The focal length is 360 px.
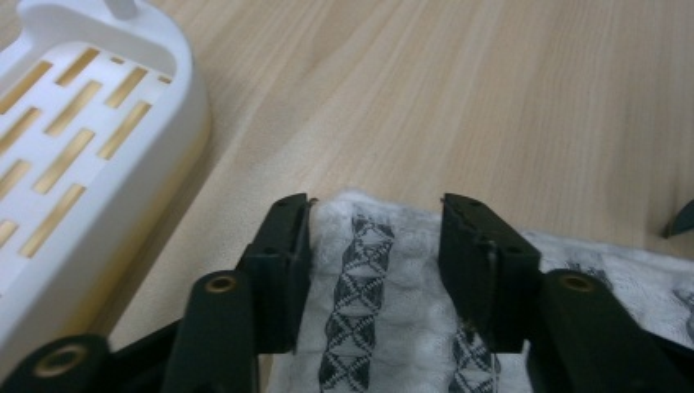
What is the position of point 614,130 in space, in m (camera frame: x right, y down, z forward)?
(0.109, -0.027, 0.143)

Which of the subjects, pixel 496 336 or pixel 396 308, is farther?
pixel 396 308

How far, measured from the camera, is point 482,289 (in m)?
0.072

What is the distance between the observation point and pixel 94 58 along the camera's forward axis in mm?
116

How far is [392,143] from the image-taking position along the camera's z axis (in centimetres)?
13.1

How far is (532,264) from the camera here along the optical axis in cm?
6.6

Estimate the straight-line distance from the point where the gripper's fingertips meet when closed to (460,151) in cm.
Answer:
4.5

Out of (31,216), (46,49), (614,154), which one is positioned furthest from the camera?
(614,154)

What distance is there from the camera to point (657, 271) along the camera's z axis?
113mm

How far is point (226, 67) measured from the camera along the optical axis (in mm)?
136

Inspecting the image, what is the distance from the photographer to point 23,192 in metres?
0.097

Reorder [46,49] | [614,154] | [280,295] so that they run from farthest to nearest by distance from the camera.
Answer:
[614,154] > [46,49] > [280,295]

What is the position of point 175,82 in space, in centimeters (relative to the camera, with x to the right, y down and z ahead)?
(-4.9, -3.3, 10.1)

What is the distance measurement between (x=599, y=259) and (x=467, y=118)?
0.066 meters

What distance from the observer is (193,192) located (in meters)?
0.115

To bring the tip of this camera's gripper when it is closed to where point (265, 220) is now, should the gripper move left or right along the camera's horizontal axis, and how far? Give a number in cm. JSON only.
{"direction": "left", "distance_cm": 2.9}

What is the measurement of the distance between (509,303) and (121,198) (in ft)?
0.308

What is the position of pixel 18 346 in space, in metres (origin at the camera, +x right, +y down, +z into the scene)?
(-0.072, 0.033, 0.077)

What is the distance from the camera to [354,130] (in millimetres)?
131

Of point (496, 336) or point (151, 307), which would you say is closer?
point (496, 336)

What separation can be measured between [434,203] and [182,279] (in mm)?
84

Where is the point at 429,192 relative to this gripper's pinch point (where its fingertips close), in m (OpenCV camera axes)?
(0.019, -0.009, 0.011)

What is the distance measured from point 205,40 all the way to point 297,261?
0.110 m

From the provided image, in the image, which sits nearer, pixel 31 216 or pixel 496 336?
pixel 496 336

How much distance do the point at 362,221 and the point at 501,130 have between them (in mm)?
70

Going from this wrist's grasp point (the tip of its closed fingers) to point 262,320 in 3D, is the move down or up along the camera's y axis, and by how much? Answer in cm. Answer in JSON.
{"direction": "down", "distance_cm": 1.7}

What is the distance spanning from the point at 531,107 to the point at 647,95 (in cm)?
5.6
